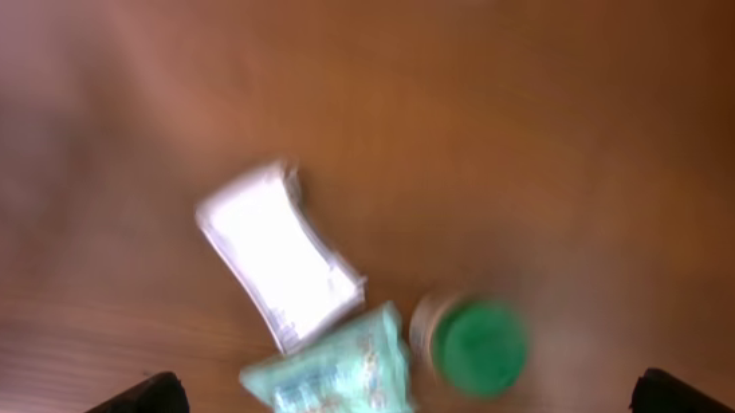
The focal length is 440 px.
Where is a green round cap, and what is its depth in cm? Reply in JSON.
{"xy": [479, 347], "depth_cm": 29.9}
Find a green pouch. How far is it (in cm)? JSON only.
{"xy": [329, 388], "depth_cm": 30.5}
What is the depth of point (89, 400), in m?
0.307
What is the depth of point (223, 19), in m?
0.338
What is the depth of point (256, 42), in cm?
34.4
